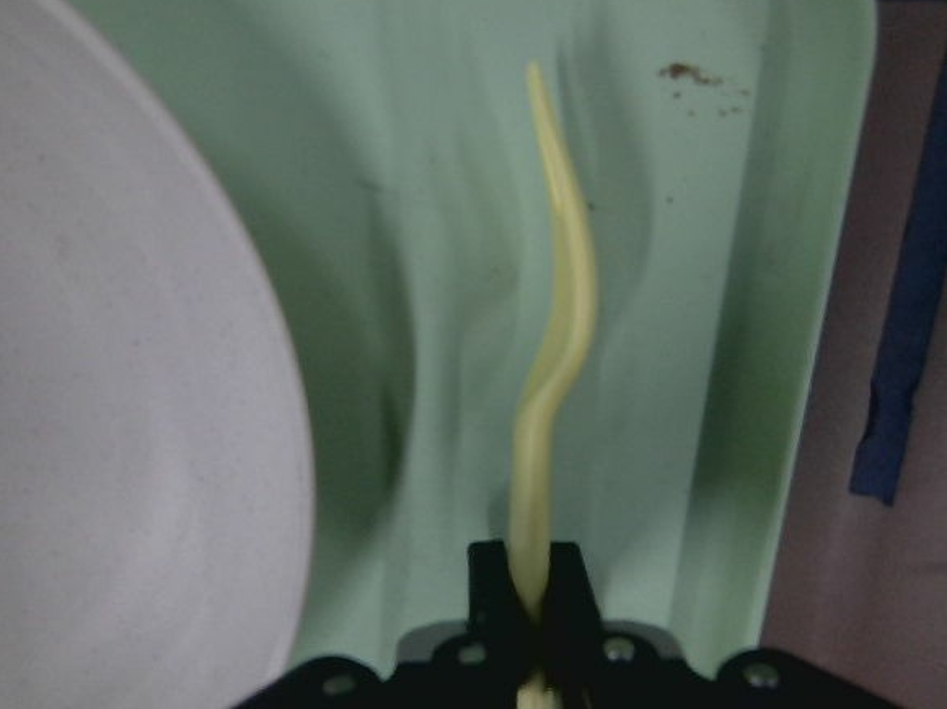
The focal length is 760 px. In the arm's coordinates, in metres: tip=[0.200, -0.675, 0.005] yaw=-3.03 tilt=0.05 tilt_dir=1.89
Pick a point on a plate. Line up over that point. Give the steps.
Plate: pixel (129, 455)
Going straight down, the gripper lands at: (523, 590)
Offset right in the picture ≈ -0.080 m
Offset up in the picture ≈ 0.032 m
Picture right, in the arm's axes = (cos(yaw), sin(yaw)) = (cos(-3.03), sin(-3.03)) = (-0.994, -0.111)
Picture up, in the arm's axes = (-sin(yaw), cos(yaw)) = (0.111, -0.994)
Move = offset right × picture right + offset up × picture up = -0.080 × (-0.994, -0.111) + 0.032 × (0.111, -0.994) = (0.083, -0.023) m
Target = tip + move = (0.200, -0.675) + (0.083, -0.023) = (0.283, -0.698) m
Length of the move = √(0.083² + (-0.023)²) = 0.086 m
Lined up to begin with (within 0.02 m)? 0.086 ≥ 0.02, so no
